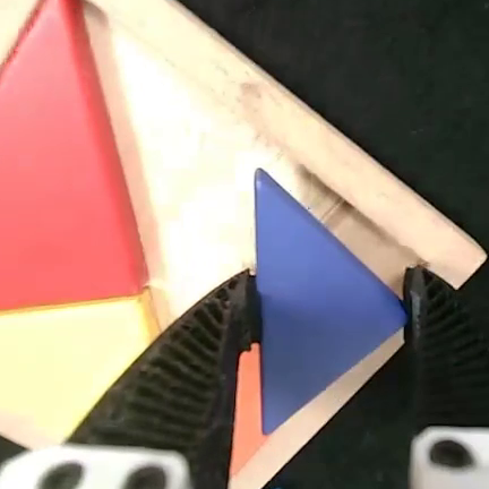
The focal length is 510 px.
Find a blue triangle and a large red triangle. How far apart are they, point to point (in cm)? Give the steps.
Blue triangle: pixel (329, 312), depth ≈ 12.2 cm
Large red triangle: pixel (50, 228), depth ≈ 12.1 cm
Difference in the image plane ≈ 6.8 cm
Depth difference = 12.2 - 12.1 = 0.1 cm
Distance = √(difference in the image plane² + depth difference²) = √(6.8² + 0.1²) = 6.8 cm
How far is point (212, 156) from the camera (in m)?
0.119
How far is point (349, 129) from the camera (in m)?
0.121
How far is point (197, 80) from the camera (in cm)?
11.1
